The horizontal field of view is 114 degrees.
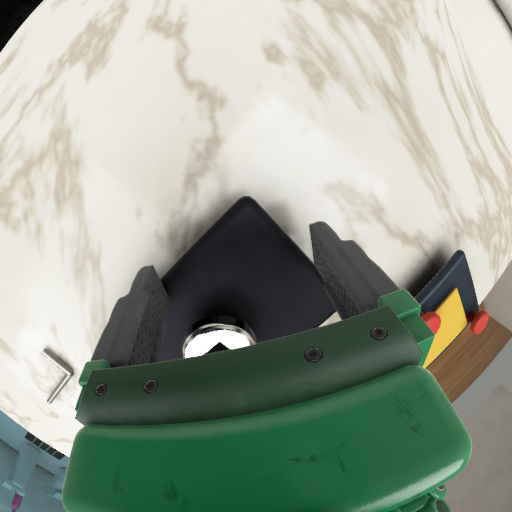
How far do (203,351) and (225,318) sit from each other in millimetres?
24

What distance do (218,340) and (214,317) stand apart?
1.4cm

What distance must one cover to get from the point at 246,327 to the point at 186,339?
0.121ft

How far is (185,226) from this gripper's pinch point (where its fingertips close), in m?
0.054

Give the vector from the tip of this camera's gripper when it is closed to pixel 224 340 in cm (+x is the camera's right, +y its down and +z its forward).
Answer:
(-0.6, 4.4, -0.9)

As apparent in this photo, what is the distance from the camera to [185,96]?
0.150 metres

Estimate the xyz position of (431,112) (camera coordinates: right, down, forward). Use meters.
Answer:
(0.161, -0.131, 0.172)

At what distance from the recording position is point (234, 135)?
0.539 feet

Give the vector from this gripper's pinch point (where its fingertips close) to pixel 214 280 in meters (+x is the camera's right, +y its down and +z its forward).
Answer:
(-0.013, 0.011, 0.007)

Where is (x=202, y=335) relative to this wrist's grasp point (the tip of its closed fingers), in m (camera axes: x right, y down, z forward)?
(-0.018, 0.041, -0.012)

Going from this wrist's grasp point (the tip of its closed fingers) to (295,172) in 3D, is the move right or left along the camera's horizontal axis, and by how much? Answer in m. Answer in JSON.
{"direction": "right", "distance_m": 0.041}

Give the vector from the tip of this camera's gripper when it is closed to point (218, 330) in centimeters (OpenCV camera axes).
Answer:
(-0.9, 3.7, -1.1)

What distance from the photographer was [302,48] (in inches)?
5.77

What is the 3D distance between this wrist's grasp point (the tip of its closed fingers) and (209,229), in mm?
26

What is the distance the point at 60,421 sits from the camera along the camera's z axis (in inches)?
9.29

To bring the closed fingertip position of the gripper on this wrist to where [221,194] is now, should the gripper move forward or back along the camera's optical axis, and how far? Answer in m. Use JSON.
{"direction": "forward", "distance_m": 0.024}

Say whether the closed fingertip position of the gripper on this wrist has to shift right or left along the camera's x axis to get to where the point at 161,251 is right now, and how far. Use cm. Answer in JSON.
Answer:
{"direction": "left", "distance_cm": 5.8}

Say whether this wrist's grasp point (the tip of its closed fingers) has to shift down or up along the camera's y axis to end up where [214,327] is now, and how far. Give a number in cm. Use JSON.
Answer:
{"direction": "down", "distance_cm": 3.6}

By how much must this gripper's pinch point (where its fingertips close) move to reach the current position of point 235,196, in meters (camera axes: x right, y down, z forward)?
(-0.002, -0.047, 0.025)

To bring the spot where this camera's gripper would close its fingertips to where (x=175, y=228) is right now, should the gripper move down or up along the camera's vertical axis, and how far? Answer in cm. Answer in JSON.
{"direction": "up", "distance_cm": 2.5}
